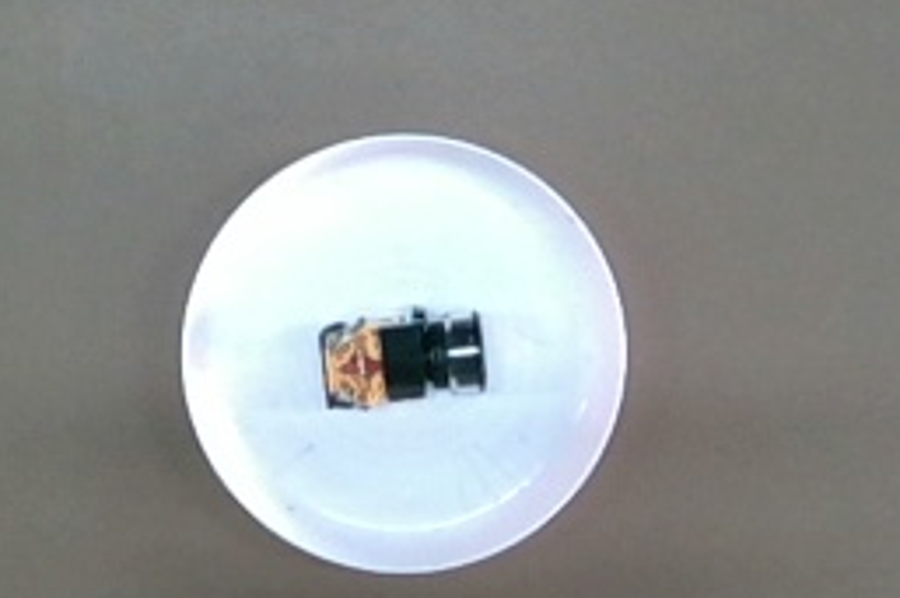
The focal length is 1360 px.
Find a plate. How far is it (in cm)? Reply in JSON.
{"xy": [383, 225], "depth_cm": 57.1}
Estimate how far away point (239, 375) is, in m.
0.580
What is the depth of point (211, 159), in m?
0.570
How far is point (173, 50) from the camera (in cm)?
56.3
